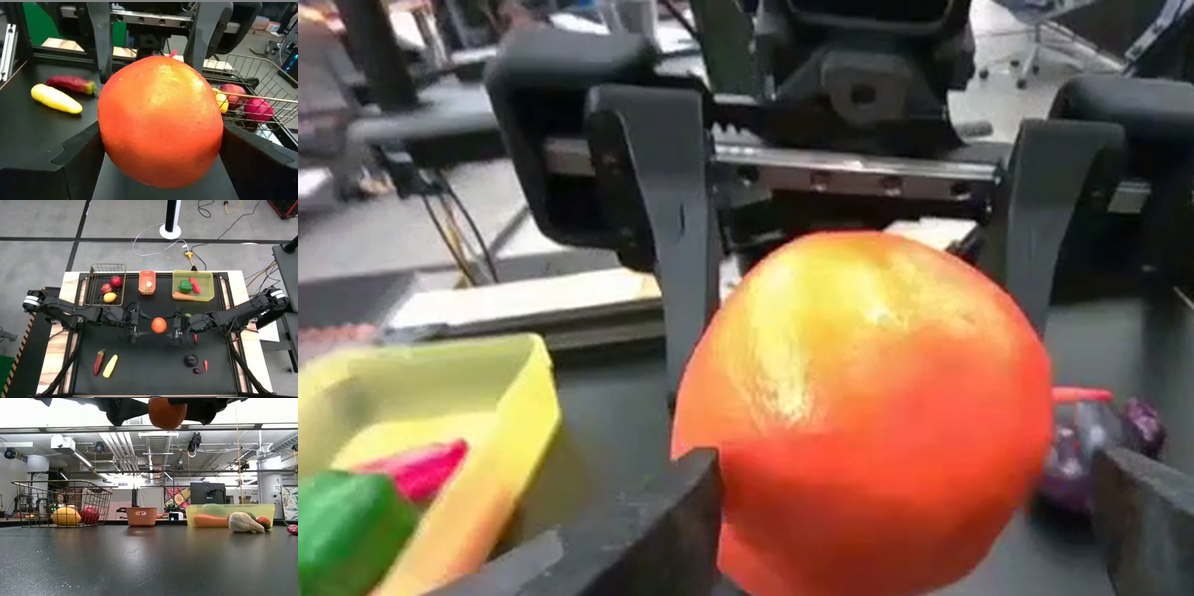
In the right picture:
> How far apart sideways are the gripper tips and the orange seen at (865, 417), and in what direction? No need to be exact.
left: 8 mm
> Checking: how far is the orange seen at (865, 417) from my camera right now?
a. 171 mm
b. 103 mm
b.
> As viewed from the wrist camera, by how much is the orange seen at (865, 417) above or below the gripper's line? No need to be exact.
up: 11 mm
